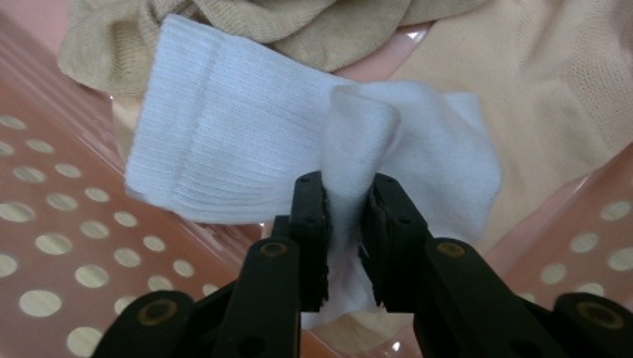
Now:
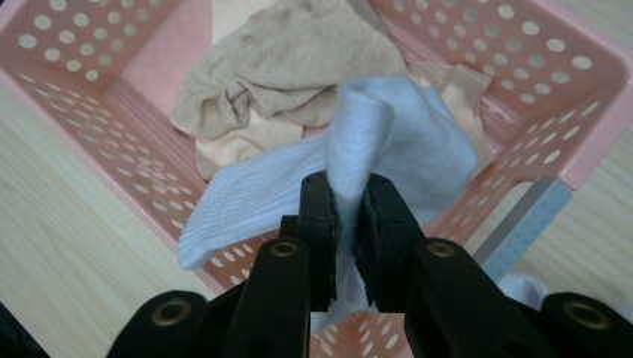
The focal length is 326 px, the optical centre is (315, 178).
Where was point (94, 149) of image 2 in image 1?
out of view
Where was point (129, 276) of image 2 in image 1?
hidden
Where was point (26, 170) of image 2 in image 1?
out of view
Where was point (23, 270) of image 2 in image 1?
out of view
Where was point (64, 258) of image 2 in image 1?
out of view
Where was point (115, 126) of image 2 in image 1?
out of view
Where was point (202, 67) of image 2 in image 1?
out of view
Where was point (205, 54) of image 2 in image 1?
out of view
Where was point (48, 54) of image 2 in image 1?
out of view
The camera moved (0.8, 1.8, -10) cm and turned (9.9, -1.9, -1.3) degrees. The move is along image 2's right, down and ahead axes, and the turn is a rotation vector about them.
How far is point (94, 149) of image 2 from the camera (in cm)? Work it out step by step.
In image 1: out of view, so can't triangulate
Estimated depth ~ 18.0 cm
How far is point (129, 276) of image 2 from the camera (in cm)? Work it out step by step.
In image 1: hidden, so can't triangulate
Estimated depth ~ 25.0 cm
